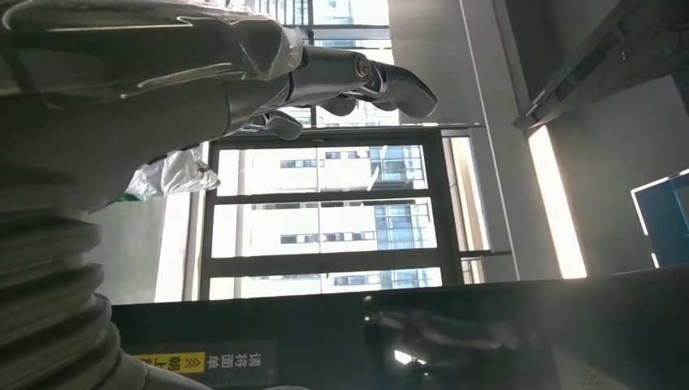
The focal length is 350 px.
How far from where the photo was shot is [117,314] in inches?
15.43
